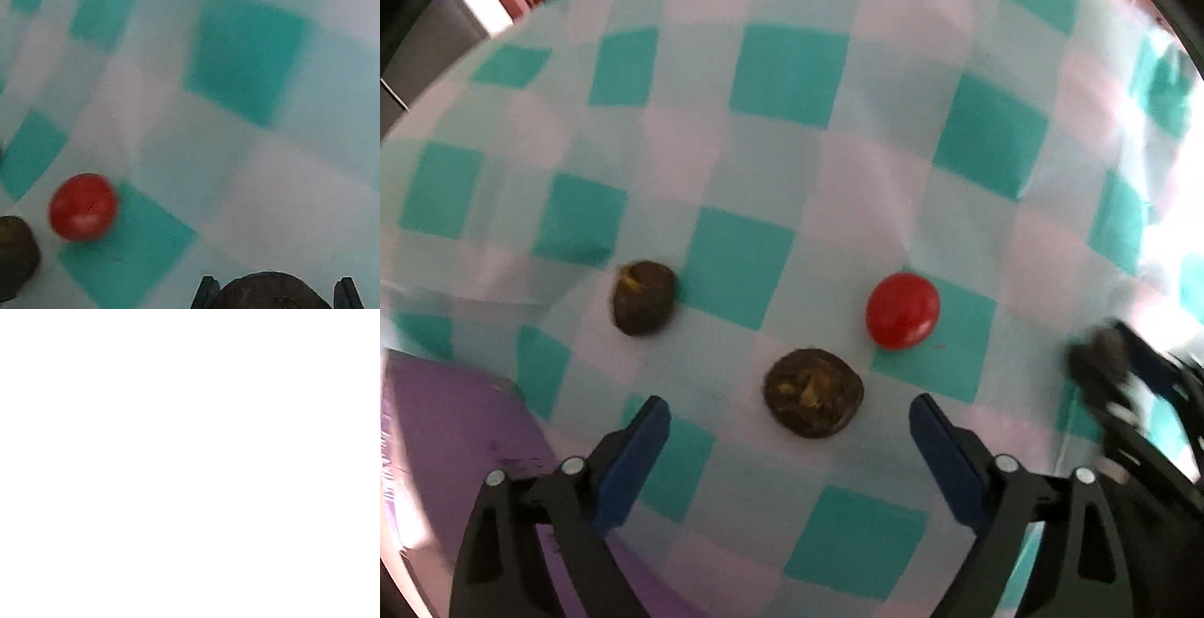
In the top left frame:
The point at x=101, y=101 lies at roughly 0.209 meters from the camera.
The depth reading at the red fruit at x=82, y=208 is 0.158 meters.
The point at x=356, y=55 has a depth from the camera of 0.132 meters.
